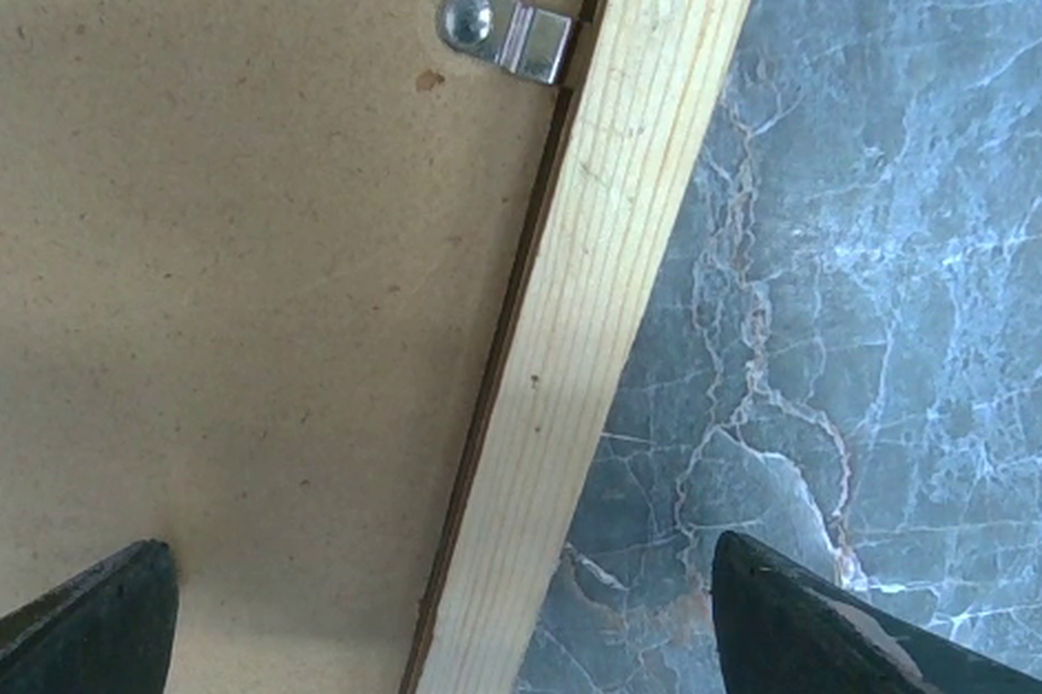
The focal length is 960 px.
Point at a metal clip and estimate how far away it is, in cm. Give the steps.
Position in the image: (498, 29)
Edge pixels: (439, 11), (567, 54)
Apparent size = √((567 - 439)² + (54 - 11)²) = 135 px
Physical size ≈ 1.6 cm
Depth = focal length · physical size / apparent size = 960 · 1.6 / 135 = 11.4 cm
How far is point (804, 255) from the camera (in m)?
0.133
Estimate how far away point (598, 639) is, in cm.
16.7
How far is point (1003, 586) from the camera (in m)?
0.158
